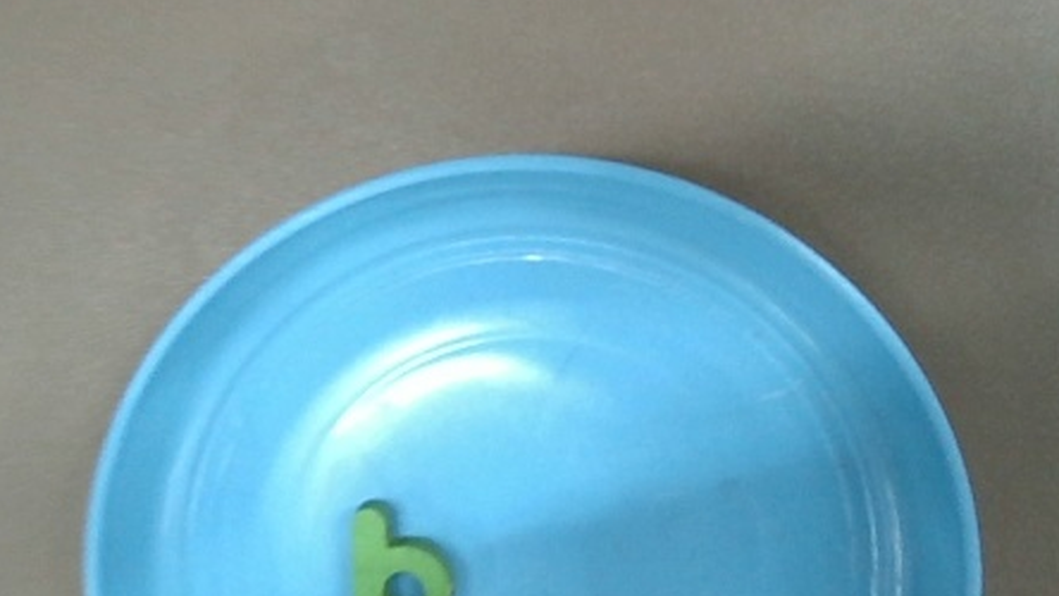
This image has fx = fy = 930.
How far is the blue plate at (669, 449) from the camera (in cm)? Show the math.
True span ≈ 19.0 cm
Edges: (101, 463), (974, 525)
Apparent span = √((974 - 101)² + (525 - 463)²) = 875 px
Distance = focal length · true span / apparent span = 930 · 19.0 / 875 = 20.2 cm
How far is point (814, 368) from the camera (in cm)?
20.6
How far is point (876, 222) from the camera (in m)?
0.211
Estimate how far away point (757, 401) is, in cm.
21.5
